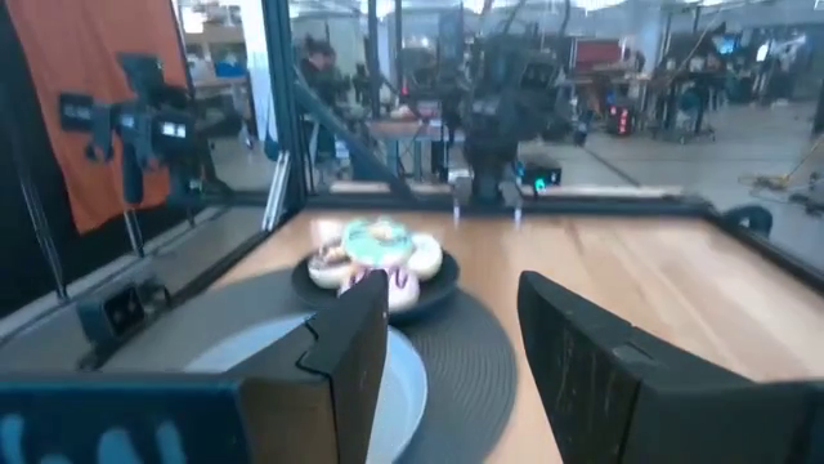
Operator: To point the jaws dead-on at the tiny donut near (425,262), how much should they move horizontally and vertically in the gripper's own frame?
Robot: Right: 0.5 centimeters, down: 15.3 centimeters
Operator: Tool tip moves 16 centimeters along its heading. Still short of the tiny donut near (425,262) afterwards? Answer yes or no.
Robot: Yes
